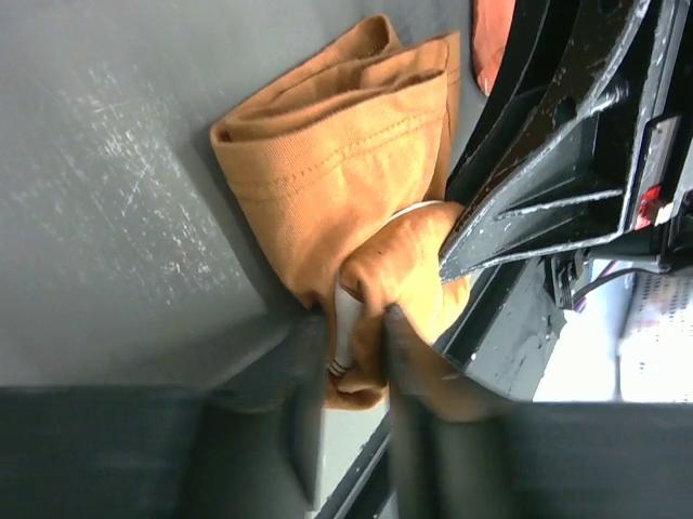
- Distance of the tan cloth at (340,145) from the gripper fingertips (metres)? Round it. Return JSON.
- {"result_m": 0.06}
